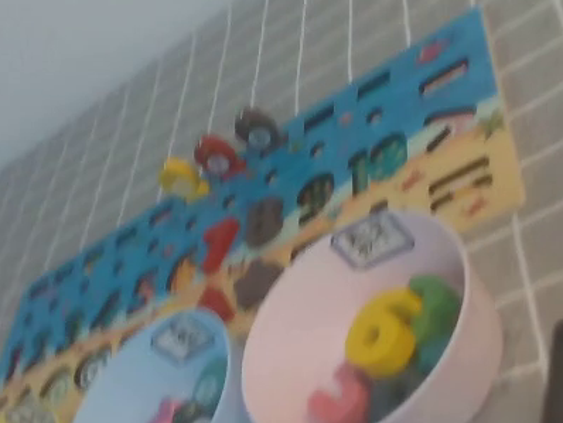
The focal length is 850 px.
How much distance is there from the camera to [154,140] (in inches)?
28.40

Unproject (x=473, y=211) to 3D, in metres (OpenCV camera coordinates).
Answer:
(0.089, 0.000, 0.397)

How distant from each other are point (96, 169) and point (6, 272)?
0.415 ft

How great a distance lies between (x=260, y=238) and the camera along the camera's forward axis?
49.8 centimetres

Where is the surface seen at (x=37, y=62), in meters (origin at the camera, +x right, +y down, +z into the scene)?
(-0.244, -0.149, 0.858)

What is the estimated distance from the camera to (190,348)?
459 millimetres

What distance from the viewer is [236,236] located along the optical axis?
52.3cm

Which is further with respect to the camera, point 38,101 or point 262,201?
point 38,101

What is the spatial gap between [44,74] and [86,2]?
0.339 ft

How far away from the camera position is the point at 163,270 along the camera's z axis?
1.865ft

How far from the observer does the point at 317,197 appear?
1.597ft

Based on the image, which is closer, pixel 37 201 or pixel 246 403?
pixel 246 403

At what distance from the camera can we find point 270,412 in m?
0.364

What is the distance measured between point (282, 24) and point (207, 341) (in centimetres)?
32.4

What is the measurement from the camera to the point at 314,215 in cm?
47.9

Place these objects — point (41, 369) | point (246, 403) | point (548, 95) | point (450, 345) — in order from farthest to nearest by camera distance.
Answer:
point (41, 369) > point (548, 95) > point (246, 403) > point (450, 345)

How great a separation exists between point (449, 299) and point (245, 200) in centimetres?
22.3

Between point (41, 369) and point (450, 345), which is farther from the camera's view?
point (41, 369)

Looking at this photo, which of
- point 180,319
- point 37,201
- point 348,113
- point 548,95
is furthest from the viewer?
point 37,201

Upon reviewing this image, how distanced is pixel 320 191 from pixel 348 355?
0.160 meters

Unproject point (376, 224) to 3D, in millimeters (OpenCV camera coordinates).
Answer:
(42, 6, 373)

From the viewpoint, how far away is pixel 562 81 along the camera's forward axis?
416mm
